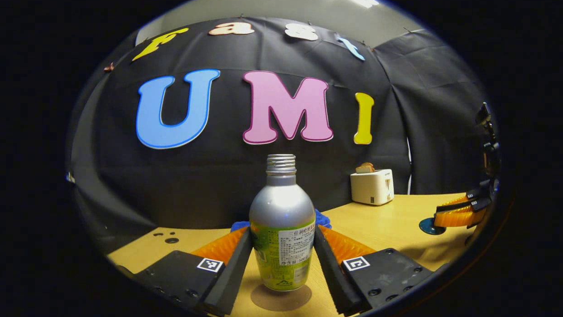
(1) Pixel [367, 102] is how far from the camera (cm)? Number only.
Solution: 62.3
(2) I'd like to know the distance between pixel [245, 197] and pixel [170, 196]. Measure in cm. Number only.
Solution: 27.0
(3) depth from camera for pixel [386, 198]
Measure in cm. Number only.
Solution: 47.7
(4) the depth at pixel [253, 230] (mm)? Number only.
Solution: 111
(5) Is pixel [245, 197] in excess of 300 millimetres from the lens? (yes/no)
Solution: Yes
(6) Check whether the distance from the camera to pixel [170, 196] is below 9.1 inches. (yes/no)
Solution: No
